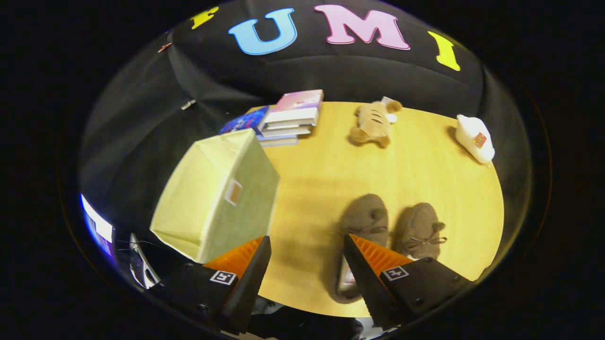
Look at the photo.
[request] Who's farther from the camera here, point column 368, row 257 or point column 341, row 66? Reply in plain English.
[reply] Point column 341, row 66 is deeper.
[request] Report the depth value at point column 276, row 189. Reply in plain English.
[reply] 38.8 cm, roughly.
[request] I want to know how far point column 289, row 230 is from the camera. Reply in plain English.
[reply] It's about 32.0 cm away.
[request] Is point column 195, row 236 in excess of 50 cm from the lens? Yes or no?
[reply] no
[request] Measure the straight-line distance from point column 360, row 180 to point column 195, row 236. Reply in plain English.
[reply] About 45.0 cm, straight-line.
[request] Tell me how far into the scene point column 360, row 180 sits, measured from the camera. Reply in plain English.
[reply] About 35.4 cm from the camera.
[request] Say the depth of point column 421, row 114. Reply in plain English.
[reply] It's about 46.3 cm away.
